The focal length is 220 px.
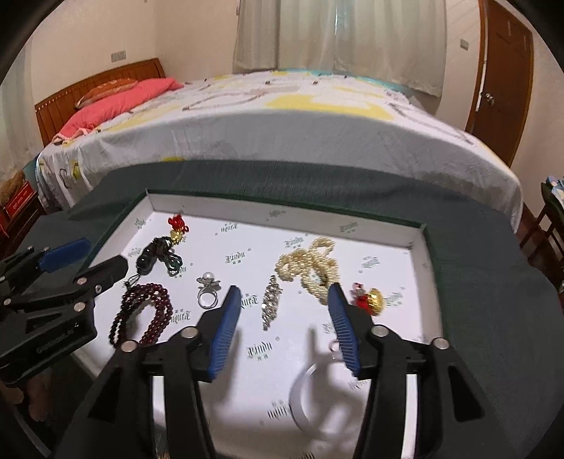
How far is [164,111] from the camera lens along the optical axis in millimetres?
507

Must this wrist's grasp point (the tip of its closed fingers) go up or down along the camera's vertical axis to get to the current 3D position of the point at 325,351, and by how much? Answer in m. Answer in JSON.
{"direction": "down", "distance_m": 0.046}

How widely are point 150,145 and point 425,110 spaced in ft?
6.17

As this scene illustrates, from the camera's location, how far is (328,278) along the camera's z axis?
17.5cm

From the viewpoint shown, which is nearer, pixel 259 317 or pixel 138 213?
pixel 259 317

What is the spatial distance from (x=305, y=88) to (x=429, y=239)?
656mm

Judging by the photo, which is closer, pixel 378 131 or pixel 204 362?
pixel 204 362

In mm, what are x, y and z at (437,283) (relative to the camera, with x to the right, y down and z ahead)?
(123, 38, 141)

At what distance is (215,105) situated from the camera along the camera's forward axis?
1.436 feet

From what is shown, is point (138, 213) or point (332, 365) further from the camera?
point (138, 213)

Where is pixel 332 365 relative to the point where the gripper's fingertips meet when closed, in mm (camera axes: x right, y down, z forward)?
(32, 54, 1)

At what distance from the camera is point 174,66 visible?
4.408 feet

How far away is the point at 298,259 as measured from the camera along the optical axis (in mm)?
186

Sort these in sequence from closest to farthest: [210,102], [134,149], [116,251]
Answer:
1. [116,251]
2. [134,149]
3. [210,102]

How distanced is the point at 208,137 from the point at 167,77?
1959 mm

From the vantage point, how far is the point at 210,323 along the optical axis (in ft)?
0.28

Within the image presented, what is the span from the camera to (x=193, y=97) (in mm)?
637

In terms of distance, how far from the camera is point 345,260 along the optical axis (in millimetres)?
195

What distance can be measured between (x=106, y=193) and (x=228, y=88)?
24.97 inches

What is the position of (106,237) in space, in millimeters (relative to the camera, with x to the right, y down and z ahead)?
(-198, 1, 181)

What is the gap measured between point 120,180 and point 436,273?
54.9 cm

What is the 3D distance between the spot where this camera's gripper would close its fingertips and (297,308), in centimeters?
4.1

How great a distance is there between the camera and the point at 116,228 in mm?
193

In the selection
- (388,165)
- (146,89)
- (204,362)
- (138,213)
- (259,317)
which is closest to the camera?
(204,362)

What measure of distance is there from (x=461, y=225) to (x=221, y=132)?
44.8 centimetres

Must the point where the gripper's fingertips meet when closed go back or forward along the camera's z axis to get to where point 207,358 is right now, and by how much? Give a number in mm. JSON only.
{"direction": "back", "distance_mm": 65}

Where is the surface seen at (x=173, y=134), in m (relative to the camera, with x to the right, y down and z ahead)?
(-0.241, -0.222, 0.388)
